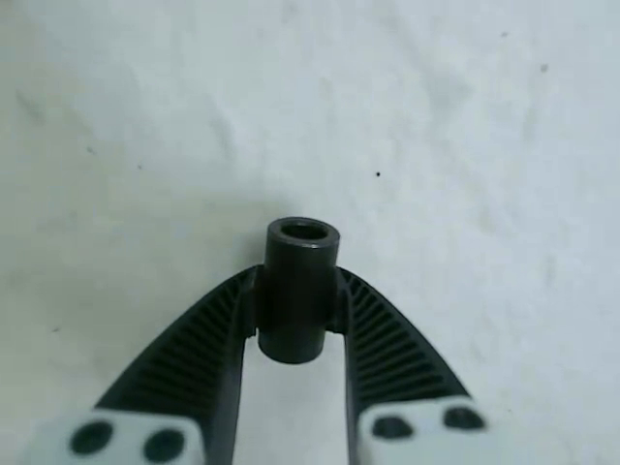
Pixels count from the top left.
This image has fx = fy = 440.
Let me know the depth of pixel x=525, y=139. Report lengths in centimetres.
roughly 12.3 cm
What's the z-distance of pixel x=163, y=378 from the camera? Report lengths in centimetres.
roughly 8.9 cm
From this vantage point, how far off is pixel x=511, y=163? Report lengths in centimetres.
roughly 12.5 cm
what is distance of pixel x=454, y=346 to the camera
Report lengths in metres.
roughly 0.137 m
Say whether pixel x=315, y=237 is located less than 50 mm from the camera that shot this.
no
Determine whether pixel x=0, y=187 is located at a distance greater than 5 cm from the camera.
yes
